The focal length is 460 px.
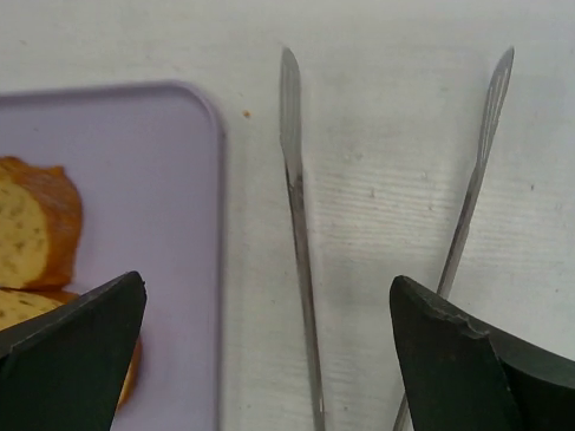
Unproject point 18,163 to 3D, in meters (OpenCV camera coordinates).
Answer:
(-0.173, -0.033, 0.296)

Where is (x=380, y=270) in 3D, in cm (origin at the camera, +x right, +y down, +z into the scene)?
(5.1, 3.0, 25.2)

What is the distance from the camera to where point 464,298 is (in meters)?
0.24

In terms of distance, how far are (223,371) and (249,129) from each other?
0.14 metres

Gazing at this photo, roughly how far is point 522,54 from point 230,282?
201mm

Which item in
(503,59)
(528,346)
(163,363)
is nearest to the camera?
(528,346)

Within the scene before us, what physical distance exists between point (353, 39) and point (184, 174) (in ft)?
0.41

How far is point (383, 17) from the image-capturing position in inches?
10.41

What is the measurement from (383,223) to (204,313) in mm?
115

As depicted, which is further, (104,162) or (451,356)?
(104,162)

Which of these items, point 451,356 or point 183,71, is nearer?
point 451,356

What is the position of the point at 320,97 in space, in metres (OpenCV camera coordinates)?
(0.019, -0.067, 0.267)

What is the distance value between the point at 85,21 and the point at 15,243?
5.91 inches

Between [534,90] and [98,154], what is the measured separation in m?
0.26

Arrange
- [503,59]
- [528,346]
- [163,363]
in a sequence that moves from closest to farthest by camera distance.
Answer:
[528,346] < [503,59] < [163,363]

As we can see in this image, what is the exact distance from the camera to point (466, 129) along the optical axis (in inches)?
9.79

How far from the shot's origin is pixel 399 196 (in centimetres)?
25.4

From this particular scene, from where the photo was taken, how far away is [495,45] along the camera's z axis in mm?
249

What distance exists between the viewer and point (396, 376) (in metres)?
0.25

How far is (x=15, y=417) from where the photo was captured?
3.12 inches

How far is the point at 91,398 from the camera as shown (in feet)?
0.36

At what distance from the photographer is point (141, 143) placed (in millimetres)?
288

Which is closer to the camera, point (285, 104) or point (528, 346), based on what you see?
point (528, 346)
